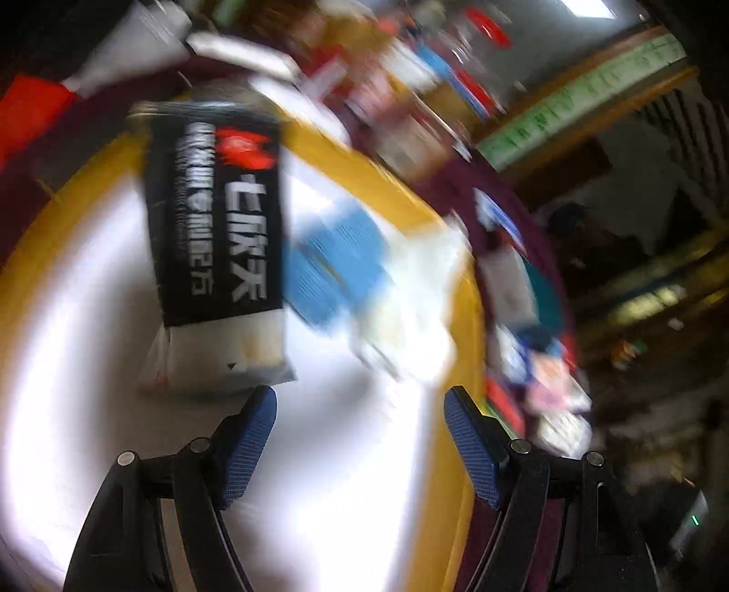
How far is the blue cloth at (x=337, y=269) from where the picture was taken in metres? Number only.
Answer: 0.136
Which is the closer of the two, the point at (x=149, y=283) or the yellow-rimmed tray at (x=377, y=181)?
Answer: point at (x=149, y=283)
Please report the distance between the lens and the point at (x=341, y=164). [metres] Number only.
Answer: 0.171
Quick one: depth of the point at (x=300, y=99) in metres? Number only.
Answer: 0.212
I'm wondering how far the blue cloth at (x=337, y=269) is from the point at (x=566, y=421). [metres] Number only.
Answer: 0.345
Ranking the point at (x=566, y=421) and the point at (x=513, y=426) by distance from the camera, which comes out farther?
Answer: point at (x=566, y=421)
Find the distance between the point at (x=513, y=426) and the point at (x=341, y=164). [metres] Number only.
Answer: 0.272
